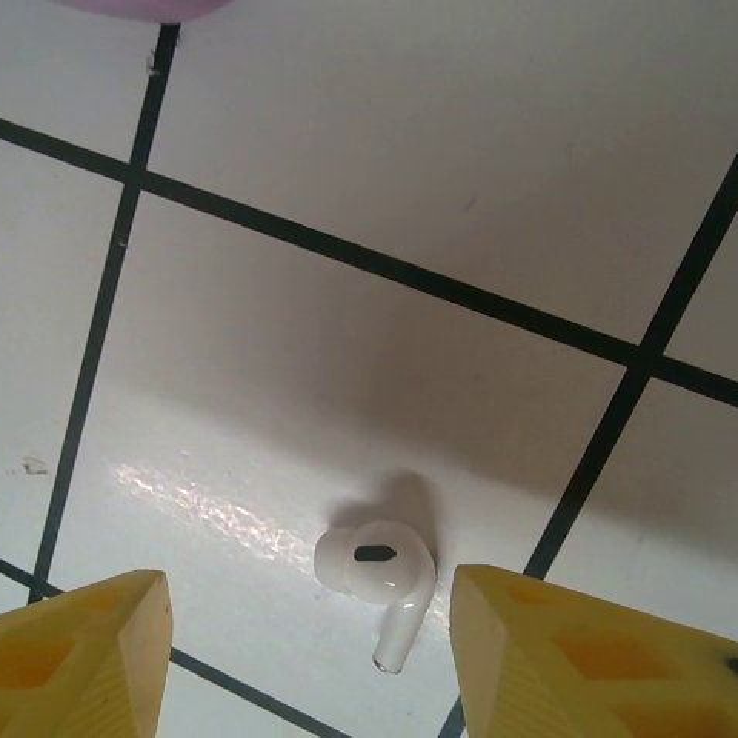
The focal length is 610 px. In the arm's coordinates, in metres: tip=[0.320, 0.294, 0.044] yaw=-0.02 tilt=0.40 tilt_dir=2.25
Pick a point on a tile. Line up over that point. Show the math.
Tile: at (312, 369)
Spot straight below the gripper: (345, 528)
Offset right in the image: about -0.007 m
Offset up in the image: about 0.031 m
Image right, in the arm's axes = (cos(yaw), sin(yaw)) = (cos(-0.02), sin(-0.02)) = (1.000, -0.020)
Image up, in the arm's axes = (-sin(yaw), cos(yaw)) = (0.020, 1.000)
Move = offset right * image right + offset up * image up = -0.007 * (1.000, -0.020) + 0.031 * (0.020, 1.000) = (-0.006, 0.031) m
Target = tip + move = (0.320, 0.294) + (-0.006, 0.031) = (0.314, 0.325) m
Length of the move = sqrt((-0.006)^2 + 0.031^2) = 0.032 m
Already lined up (within 0.02 m)? 0.032 >= 0.02, so no
